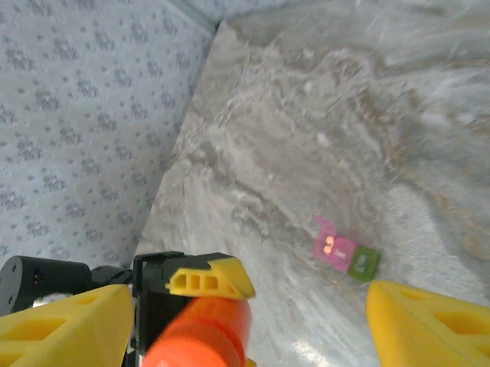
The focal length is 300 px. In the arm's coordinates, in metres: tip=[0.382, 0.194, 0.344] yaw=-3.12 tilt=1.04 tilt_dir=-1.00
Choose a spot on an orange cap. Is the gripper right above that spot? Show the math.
Orange cap: pixel (208, 336)
Spot straight below the gripper: (452, 299)
Offset right in the image ≈ -0.063 m
Offset up in the image ≈ -0.018 m
Image right, in the arm's axes = (cos(yaw), sin(yaw)) = (cos(-3.12), sin(-3.12)) = (-1.000, -0.022)
Image up, in the arm's axes = (-sin(yaw), cos(yaw)) = (0.022, -1.000)
Move = offset right × image right + offset up × image up = -0.063 × (-1.000, -0.022) + (-0.018) × (0.022, -1.000) = (0.063, 0.019) m
New position = tip + move = (0.382, 0.194) + (0.063, 0.019) = (0.445, 0.213) m
Distance to move = √(0.063² + 0.019²) = 0.066 m
Lined up (within 0.02 m)? 0.066 ≥ 0.02, so no
